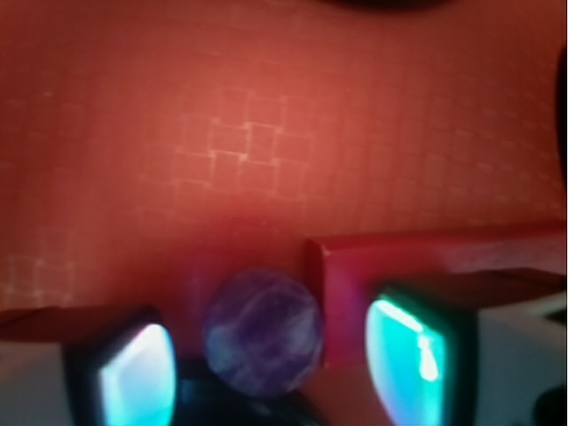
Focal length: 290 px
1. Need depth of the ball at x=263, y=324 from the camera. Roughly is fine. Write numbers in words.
Five centimetres.
